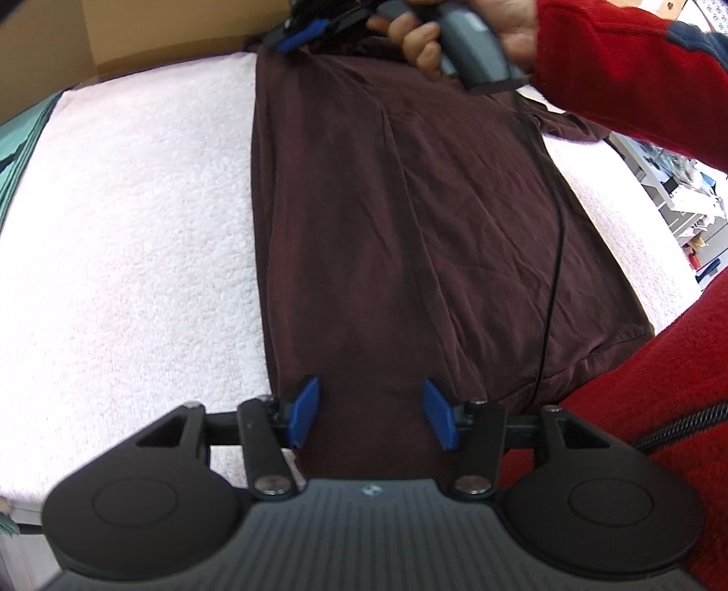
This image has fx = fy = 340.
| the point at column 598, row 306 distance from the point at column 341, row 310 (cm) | 20.5 |
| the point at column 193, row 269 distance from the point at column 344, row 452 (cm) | 13.0 |
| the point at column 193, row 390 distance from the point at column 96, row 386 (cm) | 6.1 |
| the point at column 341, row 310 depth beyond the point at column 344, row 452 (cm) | 3.9 |
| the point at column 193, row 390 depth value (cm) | 15.3 |
